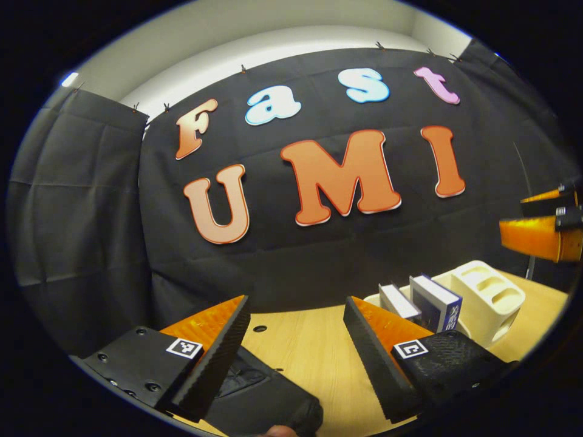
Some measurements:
In camera coordinates, the spot at pixel (163, 134) has a depth of 82.7 centimeters.
Weighing the spot at pixel (374, 203) against the spot at pixel (242, 207) for camera distance, the nearer is the spot at pixel (374, 203).
The depth of the spot at pixel (384, 101) minus the depth of the spot at pixel (353, 318) comes out to 46.0 centimeters.
